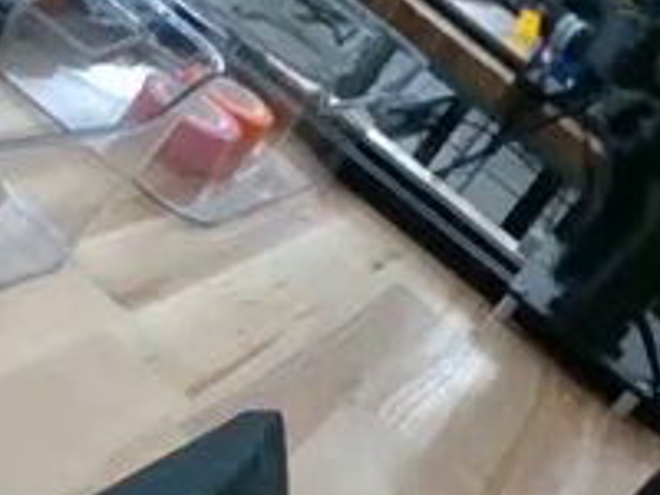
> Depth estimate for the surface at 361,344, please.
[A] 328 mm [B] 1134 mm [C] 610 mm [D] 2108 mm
C
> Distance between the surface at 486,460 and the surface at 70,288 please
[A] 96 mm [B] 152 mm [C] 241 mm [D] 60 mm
C
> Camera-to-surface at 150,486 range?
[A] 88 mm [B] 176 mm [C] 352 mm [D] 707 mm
A
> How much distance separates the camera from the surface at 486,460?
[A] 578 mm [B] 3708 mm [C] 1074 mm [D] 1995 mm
A
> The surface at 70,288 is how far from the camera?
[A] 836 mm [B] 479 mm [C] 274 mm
B
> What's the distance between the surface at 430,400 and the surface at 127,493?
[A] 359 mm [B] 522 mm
B
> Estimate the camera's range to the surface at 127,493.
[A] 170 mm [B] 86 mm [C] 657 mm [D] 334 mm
B
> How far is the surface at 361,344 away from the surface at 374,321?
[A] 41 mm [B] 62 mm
A
